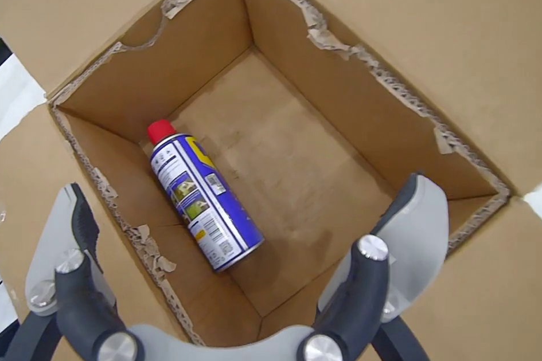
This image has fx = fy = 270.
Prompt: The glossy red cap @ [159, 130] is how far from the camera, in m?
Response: The depth is 0.34 m.

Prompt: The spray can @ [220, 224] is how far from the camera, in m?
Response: The depth is 0.29 m.

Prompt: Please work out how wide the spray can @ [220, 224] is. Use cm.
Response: I'd estimate 6 cm.

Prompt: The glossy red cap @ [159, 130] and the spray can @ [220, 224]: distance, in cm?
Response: It's about 14 cm.

